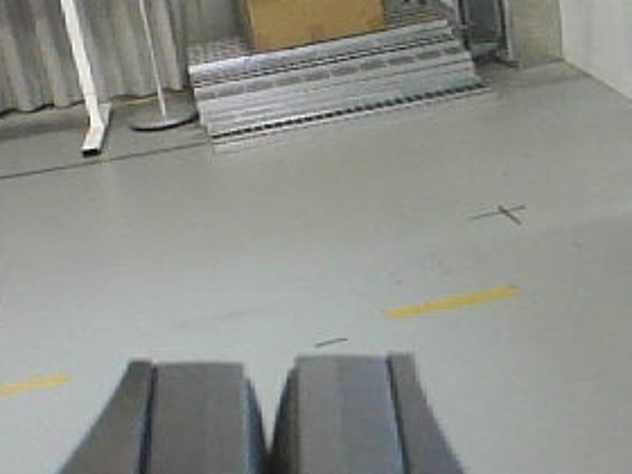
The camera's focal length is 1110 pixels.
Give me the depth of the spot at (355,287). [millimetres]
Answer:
Around 2485 mm.
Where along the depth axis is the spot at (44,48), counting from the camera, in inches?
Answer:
Around 172.3 in.
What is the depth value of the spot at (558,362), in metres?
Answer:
Around 2.057 m.
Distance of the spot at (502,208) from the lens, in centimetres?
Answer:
Around 280.3 cm.
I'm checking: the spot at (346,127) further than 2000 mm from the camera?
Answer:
Yes.
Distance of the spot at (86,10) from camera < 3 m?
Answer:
No.
